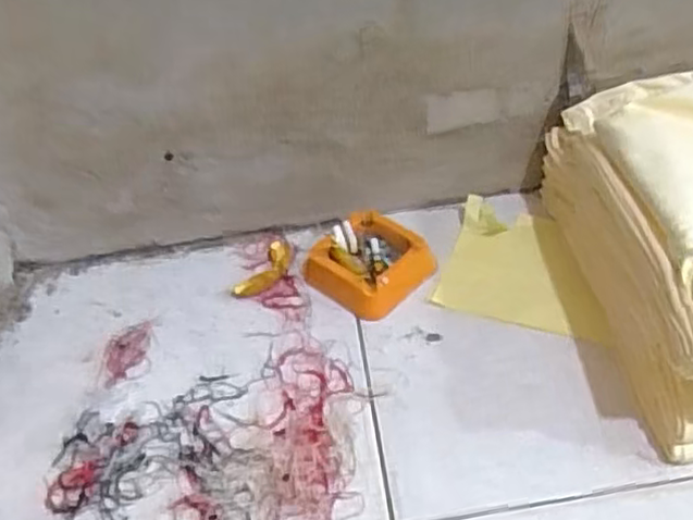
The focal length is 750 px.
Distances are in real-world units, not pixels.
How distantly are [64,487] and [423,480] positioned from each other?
1.017 ft

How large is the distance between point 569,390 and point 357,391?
19.4cm

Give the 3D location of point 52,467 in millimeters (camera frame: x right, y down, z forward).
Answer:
(-260, 183, 669)

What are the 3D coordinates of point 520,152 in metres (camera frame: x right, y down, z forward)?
(0.191, -0.118, 0.814)

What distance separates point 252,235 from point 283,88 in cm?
19.1

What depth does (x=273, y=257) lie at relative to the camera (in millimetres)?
818

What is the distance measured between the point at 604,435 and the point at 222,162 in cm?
46.3

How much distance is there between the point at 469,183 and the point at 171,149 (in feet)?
1.072

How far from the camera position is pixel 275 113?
0.758 meters

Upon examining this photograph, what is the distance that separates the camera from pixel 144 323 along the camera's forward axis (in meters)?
0.775

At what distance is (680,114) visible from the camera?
690mm

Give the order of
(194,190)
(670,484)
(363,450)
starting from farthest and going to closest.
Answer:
(194,190)
(363,450)
(670,484)

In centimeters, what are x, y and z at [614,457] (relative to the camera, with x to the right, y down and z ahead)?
(22.5, 16.6, 62.3)

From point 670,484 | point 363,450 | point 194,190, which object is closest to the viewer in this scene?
point 670,484

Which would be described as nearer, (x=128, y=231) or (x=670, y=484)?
(x=670, y=484)

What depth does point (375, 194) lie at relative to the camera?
0.846 metres

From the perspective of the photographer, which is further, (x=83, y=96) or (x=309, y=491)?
(x=83, y=96)

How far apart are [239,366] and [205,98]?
263 mm

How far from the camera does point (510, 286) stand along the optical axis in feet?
2.496

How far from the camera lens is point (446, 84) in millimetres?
752

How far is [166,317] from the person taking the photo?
78.0 cm

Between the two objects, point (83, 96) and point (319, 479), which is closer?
point (319, 479)

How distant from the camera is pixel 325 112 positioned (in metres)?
0.765
